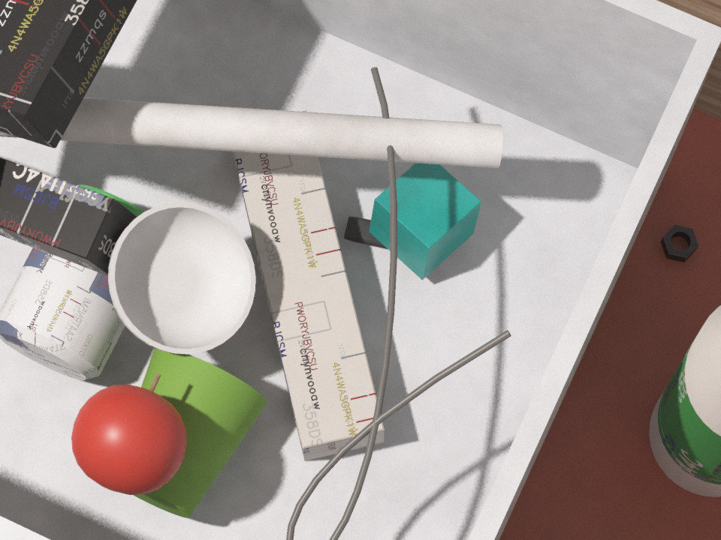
estimated 3D distance, the nut at (686, 235) to the block at (426, 217) - 17 centimeters
the point at (212, 373) distance to camera - 124 centimeters
the nut at (686, 235) depth from viewpoint - 133 centimeters
depth of the box at (309, 300) - 129 centimeters
distance the box at (309, 300) to the point at (299, 192) - 7 centimeters
depth reading for the block at (426, 217) - 128 centimeters
closest between the point at (701, 101) and the point at (402, 289) - the point at (402, 289)
depth reading for the point at (392, 140) - 123 centimeters
